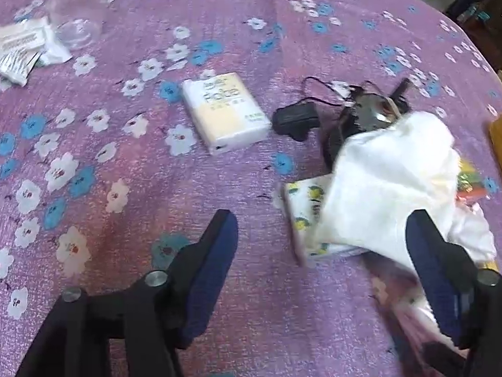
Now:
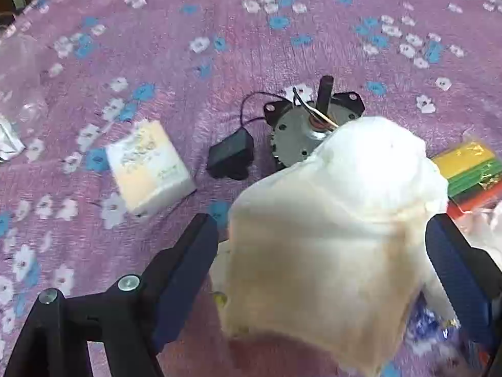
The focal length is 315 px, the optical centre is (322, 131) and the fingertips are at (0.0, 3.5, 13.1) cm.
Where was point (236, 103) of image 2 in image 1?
[296, 81]
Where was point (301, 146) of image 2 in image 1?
[371, 122]
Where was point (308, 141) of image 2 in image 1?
[376, 120]
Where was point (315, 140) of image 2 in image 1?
[381, 120]
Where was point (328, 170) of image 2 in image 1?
[405, 139]
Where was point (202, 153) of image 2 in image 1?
[271, 112]
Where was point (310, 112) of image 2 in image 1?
[383, 100]
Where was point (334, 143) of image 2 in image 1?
[411, 122]
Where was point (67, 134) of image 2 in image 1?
[125, 60]
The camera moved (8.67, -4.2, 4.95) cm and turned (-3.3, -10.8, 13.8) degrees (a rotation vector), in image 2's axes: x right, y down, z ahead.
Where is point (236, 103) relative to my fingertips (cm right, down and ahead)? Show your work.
In image 1: (296, 81)
Lens distortion: small
Corrected for the turn = (296, 81) rotated by (3.3, 10.8, -13.8) degrees = (342, 63)
Parallax in x = 342 − 236 = 106 px
Pixels from centre = 342 − 322 = 20 px
Depth = (focal length × move right − pixels from centre × move ahead) / parallax = (315 × 8.67 − 20 × 4.95) / 106 = (2731.05 − 99) / 106 = 2632.05 / 106 = 24.8 cm
Right of the camera ≈ -7.0 cm
Down from the camera ≈ -2.3 cm
Offset = (right, down, depth) − fingertips = (-7.0, -2.3, 24.8) − (0.0, 3.5, 13.1) = (-7.0, -5.8, 11.7) cm
If I closed now, would that point be between the fingertips? no
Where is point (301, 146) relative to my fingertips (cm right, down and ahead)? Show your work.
In image 1: (371, 122)
Lens distortion: small
Corrected for the turn = (371, 122) rotated by (3.3, 10.8, -13.8) degrees = (428, 84)
Parallax in x = 428 − 301 = 127 px
Pixels from centre = 428 − 322 = 106 px
Depth = (focal length × move right − pixels from centre × move ahead) / parallax = (315 × 8.67 − 106 × 4.95) / 127 = (2731.05 − 524.7) / 127 = 2206.35 / 127 = 17.4 cm
Right of the camera = (x − centre x) × depth / focal length = (301 − 322) × 17.4 / 315 = -1.2 cm
Down from the camera = (y − centre y) × depth / focal length = (146 − 131) × 17.4 / 315 = 0.8 cm
Offset = (right, down, depth) − fingertips = (-1.2, 0.8, 17.4) − (0.0, 3.5, 13.1) = (-1.2, -2.7, 4.3) cm
If I closed now, would that point be between the fingertips? no
